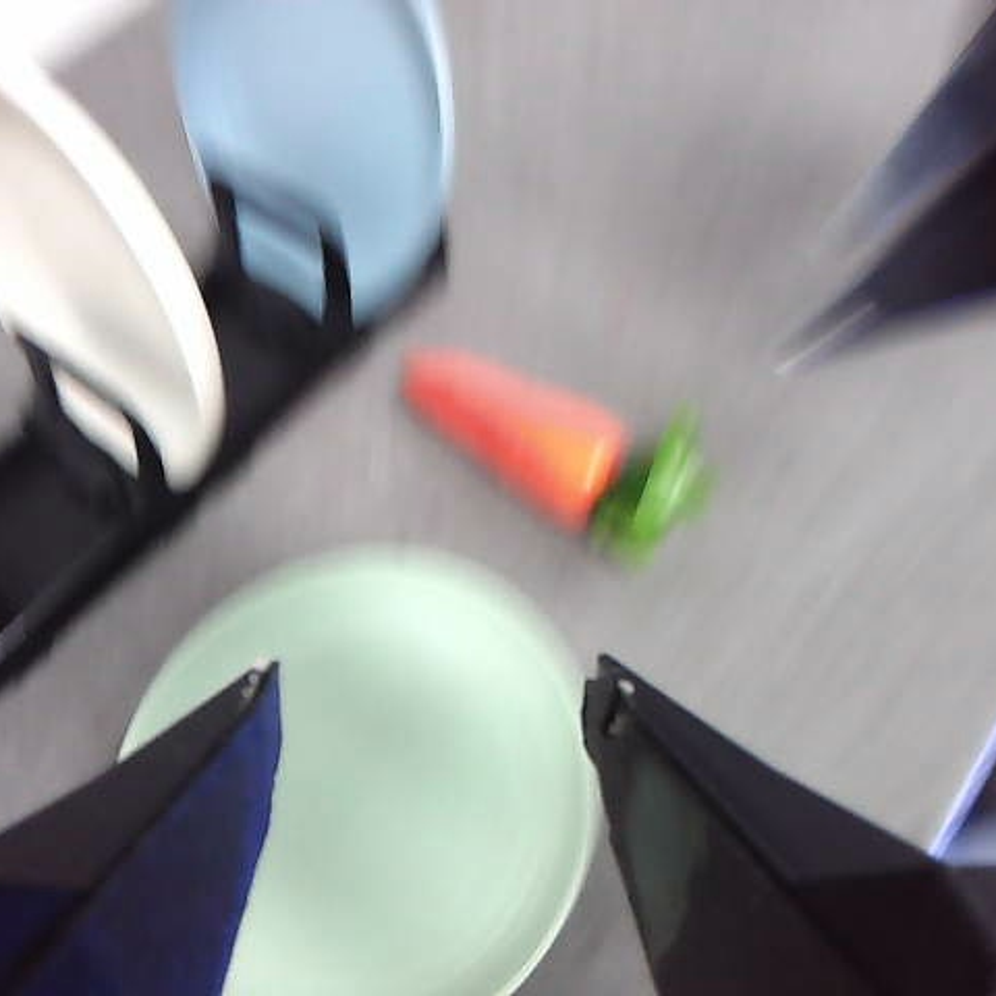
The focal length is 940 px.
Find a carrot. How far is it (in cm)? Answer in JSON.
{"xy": [548, 440], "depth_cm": 45.0}
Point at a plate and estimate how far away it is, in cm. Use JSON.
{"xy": [432, 831], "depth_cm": 38.8}
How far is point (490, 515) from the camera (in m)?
0.47
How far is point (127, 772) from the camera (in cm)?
9.7
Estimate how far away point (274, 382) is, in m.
0.50
